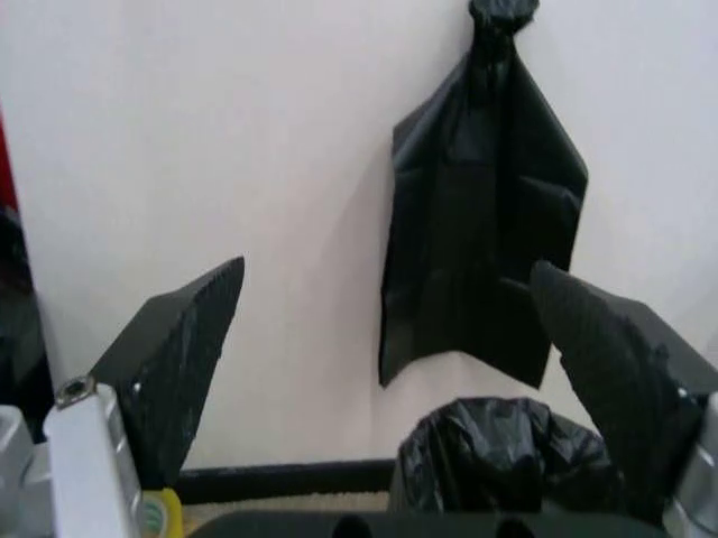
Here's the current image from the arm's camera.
i need the depth for pixel column 272, row 24
Roughly is fine.
438 mm.
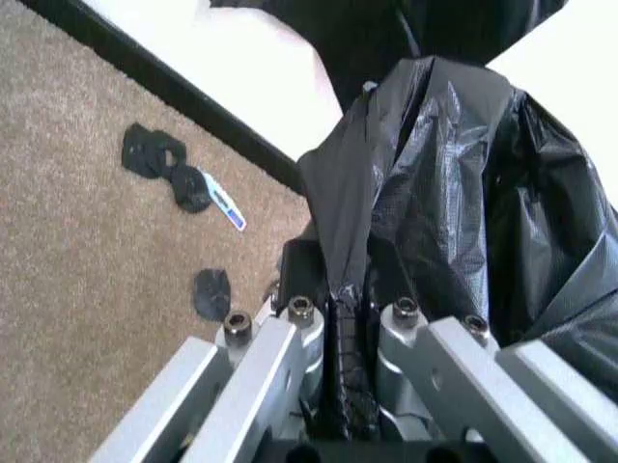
i need the depth for pixel column 396, row 310
Roughly is fine.
86 mm.
